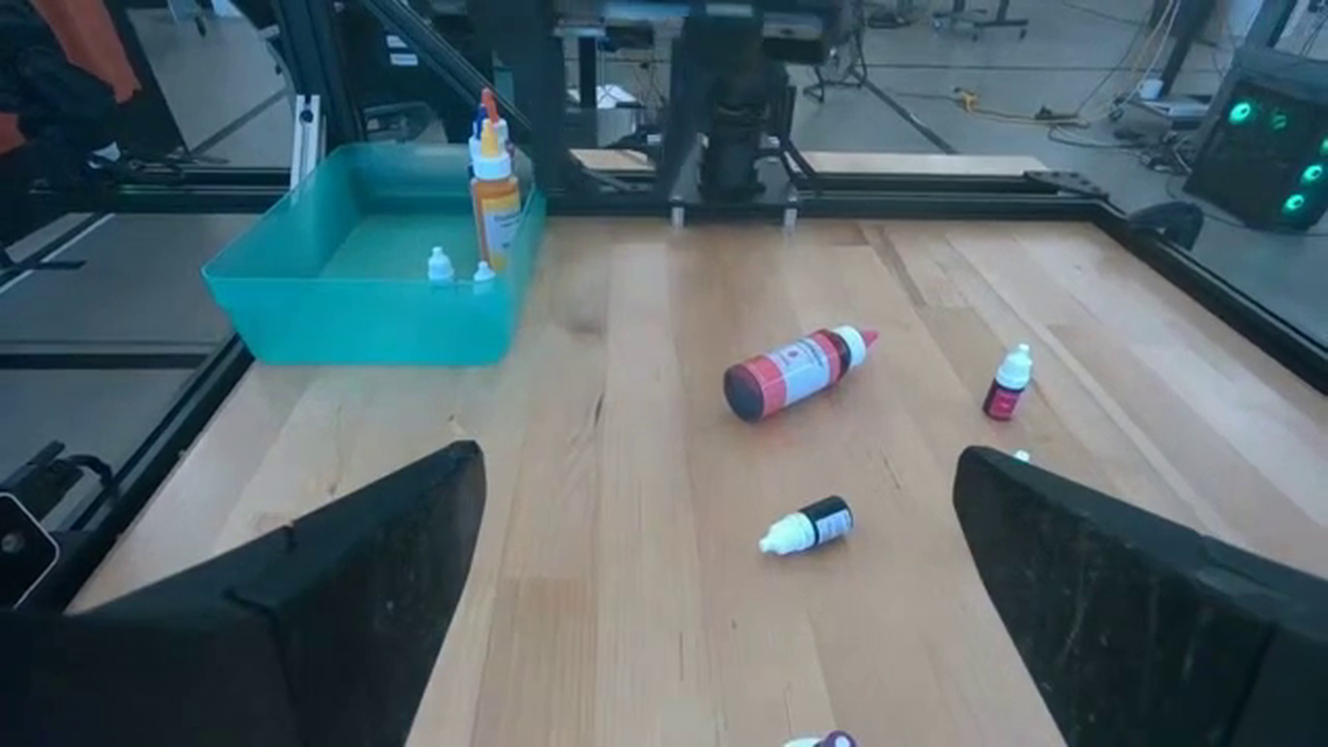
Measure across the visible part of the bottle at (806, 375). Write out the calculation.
Physical span ≈ 3.4 cm
Edges: (791, 343), (815, 394)
Span in the image = √((815 - 791)² + (394 - 343)²) = 56 px
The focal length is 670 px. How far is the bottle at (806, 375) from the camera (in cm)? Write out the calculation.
Depth = focal length · physical span / span in the image = 670 · 3.4 / 56 = 40.7 cm
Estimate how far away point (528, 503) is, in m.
0.349
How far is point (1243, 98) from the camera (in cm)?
283.2
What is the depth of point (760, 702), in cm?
26.7
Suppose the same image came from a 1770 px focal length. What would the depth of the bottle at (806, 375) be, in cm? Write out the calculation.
Depth = focal length · physical span / span in the image = 1770 · 3.4 / 56 = 107.5 cm
